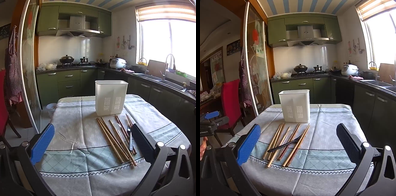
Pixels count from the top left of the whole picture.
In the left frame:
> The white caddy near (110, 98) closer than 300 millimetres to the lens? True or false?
False
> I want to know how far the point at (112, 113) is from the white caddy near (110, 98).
About 84 millimetres
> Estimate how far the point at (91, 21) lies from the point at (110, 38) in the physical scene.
About 698 millimetres
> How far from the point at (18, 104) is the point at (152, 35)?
About 2596 millimetres
